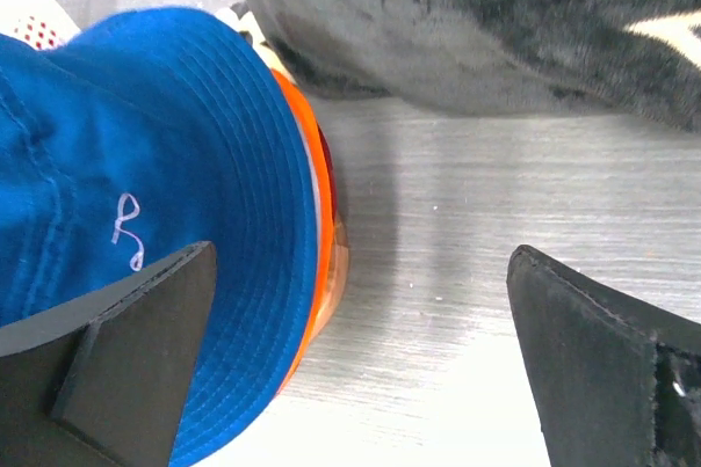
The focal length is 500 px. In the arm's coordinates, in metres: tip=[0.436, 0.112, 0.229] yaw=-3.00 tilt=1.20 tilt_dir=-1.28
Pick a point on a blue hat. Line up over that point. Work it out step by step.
Blue hat: at (88, 154)
Where the gripper would land: (470, 309)
Offset right in the picture: about -0.085 m
Offset up in the picture: about 0.034 m
Picture right, in the arm's axes = (cos(yaw), sin(yaw)) = (cos(-3.00), sin(-3.00)) = (-0.990, -0.141)
Picture up, in the arm's axes = (-sin(yaw), cos(yaw)) = (0.141, -0.990)
Move = offset right * picture right + offset up * picture up = -0.085 * (-0.990, -0.141) + 0.034 * (0.141, -0.990) = (0.089, -0.022) m
New position = tip + move = (0.436, 0.112) + (0.089, -0.022) = (0.525, 0.090) m
Distance to move = sqrt(0.089^2 + (-0.022)^2) = 0.092 m
Already lined up (within 0.02 m)? 0.092 >= 0.02, so no
